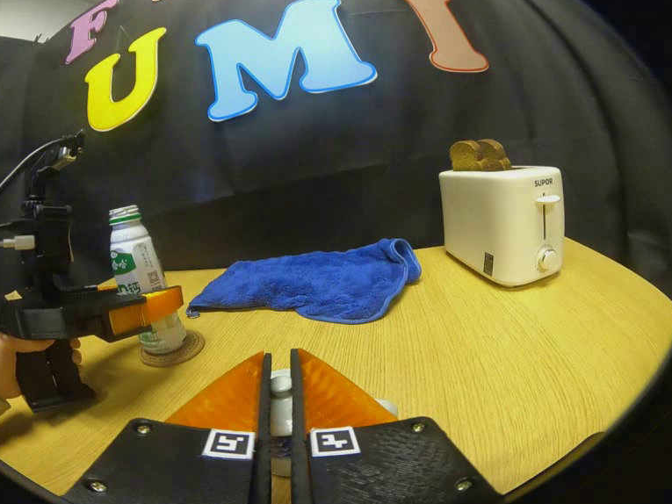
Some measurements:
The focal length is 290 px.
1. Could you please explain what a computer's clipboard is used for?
It temporarily holds copied or cut content so that it can be pasted elsewhere.
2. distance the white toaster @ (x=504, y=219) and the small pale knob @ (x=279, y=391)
32.2 centimetres
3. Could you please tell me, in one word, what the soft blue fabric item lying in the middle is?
Towel
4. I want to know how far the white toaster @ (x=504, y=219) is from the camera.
30.1 centimetres
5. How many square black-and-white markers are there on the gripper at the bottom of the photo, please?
Two markers
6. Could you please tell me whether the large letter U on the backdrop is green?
No, it's yellow.
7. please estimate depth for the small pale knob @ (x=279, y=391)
10.4 centimetres
